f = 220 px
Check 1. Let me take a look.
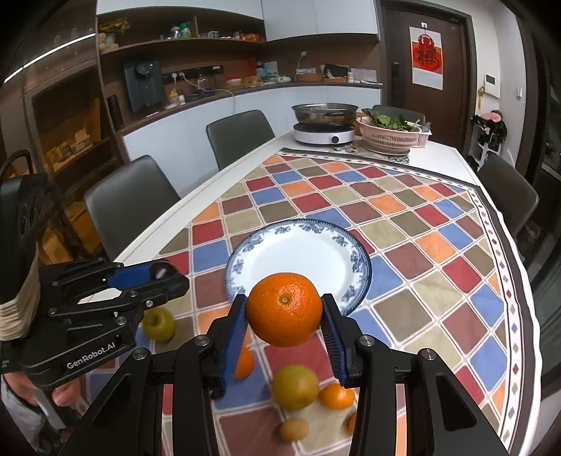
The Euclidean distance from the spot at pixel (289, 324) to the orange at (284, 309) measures 7 millimetres.
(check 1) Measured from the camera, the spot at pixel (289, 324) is 93 millimetres away.
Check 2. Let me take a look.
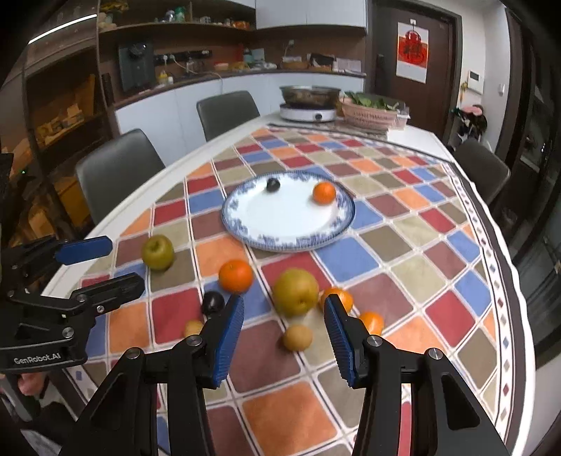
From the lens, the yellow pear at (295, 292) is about 198 millimetres away.
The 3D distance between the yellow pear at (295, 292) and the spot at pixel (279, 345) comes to 59 millimetres.
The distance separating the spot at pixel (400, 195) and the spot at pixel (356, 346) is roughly 401 millimetres.
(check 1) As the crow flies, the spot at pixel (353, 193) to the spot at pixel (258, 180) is 257 millimetres.
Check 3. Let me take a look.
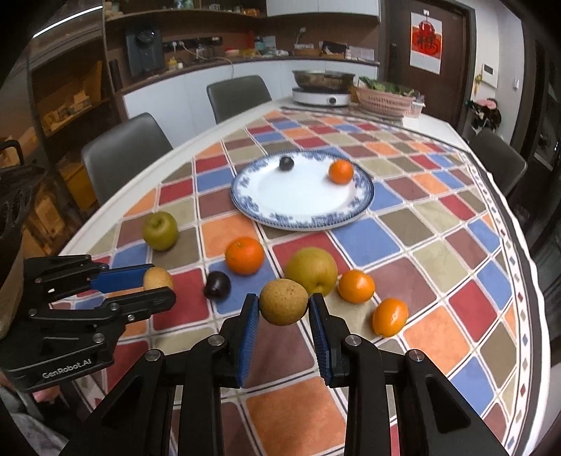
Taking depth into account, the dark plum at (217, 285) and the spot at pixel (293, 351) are 91 millimetres apart.
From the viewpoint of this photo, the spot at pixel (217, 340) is 75 millimetres away.
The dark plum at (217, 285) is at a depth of 192 millimetres.
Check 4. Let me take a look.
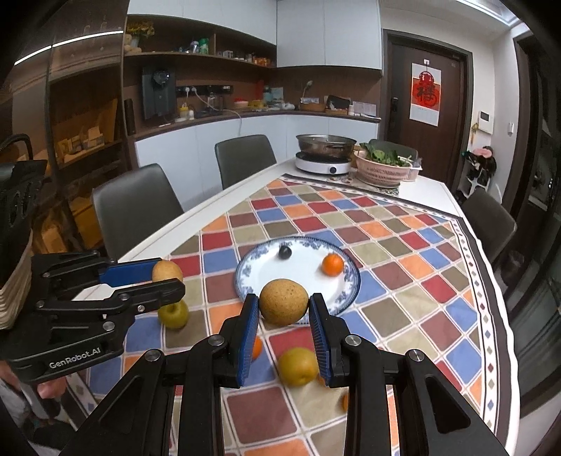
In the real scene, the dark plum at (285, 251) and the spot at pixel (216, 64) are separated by 1810 millimetres, point to point.
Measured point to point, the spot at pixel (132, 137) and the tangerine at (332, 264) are 1008 millimetres apart.
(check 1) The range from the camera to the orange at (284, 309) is 94 millimetres.
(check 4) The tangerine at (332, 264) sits 365 millimetres from the camera.
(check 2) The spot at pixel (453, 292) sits 226 millimetres from the camera.
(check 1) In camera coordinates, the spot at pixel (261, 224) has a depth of 419 millimetres.
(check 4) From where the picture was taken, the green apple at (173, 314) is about 263 millimetres away.
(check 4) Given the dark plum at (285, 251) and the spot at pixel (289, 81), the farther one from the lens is the spot at pixel (289, 81).
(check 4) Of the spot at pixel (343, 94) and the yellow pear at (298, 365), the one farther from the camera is the spot at pixel (343, 94).
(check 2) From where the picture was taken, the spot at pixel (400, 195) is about 388 millimetres away.
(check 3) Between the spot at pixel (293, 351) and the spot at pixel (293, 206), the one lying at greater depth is the spot at pixel (293, 206).
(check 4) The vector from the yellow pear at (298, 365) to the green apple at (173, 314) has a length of 182 millimetres.
